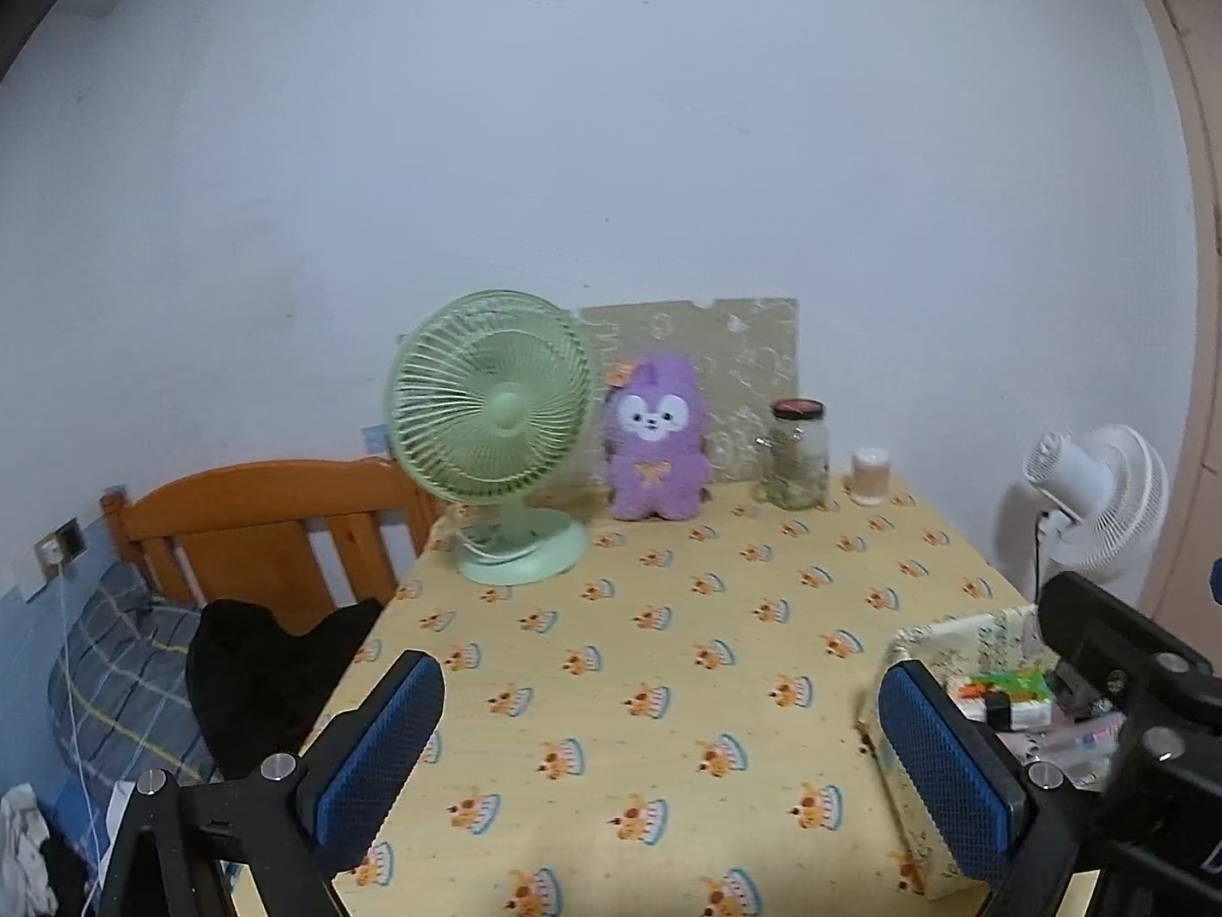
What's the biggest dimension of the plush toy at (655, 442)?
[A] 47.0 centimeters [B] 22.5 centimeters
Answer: [B]
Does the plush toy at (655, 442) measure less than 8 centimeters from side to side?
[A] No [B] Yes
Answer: [A]
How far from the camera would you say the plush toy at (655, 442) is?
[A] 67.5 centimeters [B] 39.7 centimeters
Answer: [A]
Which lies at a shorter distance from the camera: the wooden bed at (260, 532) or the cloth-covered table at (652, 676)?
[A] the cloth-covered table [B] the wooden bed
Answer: [A]
